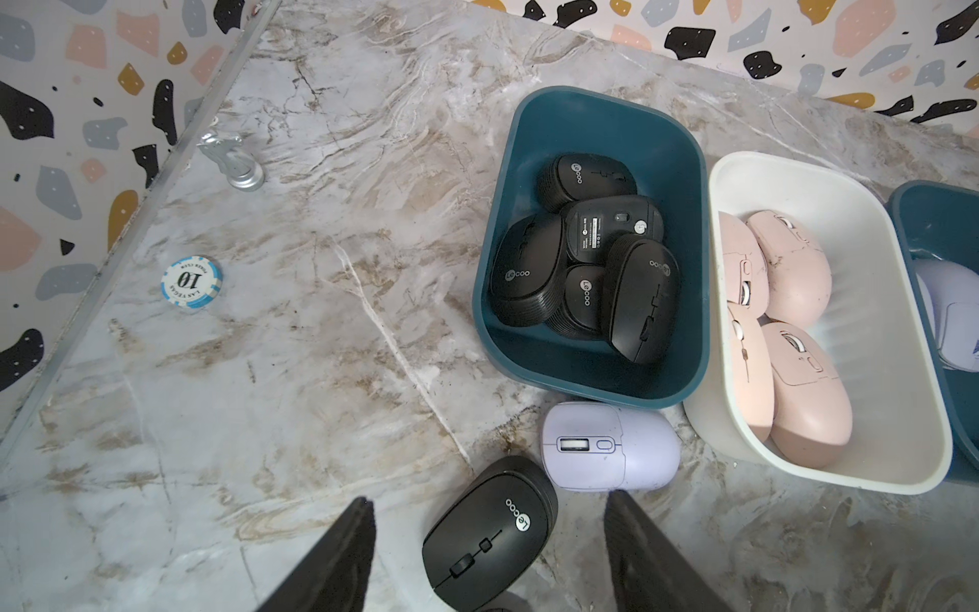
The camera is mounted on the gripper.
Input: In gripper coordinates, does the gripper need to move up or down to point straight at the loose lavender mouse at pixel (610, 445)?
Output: down
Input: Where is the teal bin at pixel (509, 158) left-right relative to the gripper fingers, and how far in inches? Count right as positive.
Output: 0.8
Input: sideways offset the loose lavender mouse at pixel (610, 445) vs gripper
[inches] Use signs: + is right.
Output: 3.4
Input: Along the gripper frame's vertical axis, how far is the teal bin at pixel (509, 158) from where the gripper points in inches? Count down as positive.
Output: -2.8
